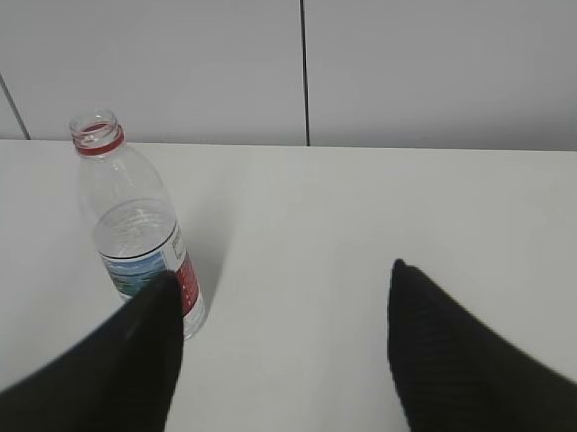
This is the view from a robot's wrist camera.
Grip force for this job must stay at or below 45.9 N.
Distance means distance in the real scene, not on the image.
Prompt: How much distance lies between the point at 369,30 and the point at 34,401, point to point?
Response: 539 millimeters

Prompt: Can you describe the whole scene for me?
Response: A single see-through bottle with a red ring at its neck and a red, blue and white label stands on the left side of a plain white surface. Behind it are pale grey panels with a dark vertical seam. Two dark, blurry gripper fingers reach in from the bottom of the view.

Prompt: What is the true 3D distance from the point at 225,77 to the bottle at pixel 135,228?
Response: 305 millimeters

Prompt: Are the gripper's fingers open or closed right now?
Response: Open, with nothing between them.

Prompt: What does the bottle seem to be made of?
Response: It seems to be made of clear plastic.

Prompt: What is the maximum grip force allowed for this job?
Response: The maximum grip force allowed is 45.9 N.

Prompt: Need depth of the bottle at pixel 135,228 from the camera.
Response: 355 millimeters

